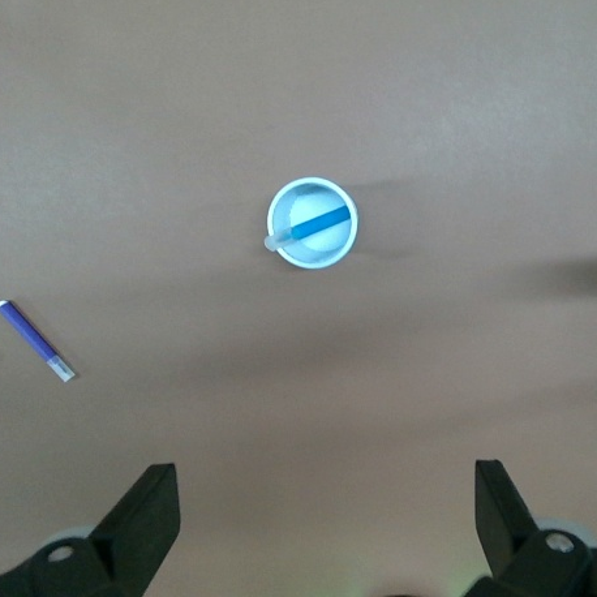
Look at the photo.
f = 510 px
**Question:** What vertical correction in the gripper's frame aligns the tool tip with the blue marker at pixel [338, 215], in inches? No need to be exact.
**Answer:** up: 4 in

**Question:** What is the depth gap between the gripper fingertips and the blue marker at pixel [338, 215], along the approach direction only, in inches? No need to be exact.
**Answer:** 17 in

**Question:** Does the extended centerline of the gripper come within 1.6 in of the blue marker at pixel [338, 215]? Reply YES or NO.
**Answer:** NO

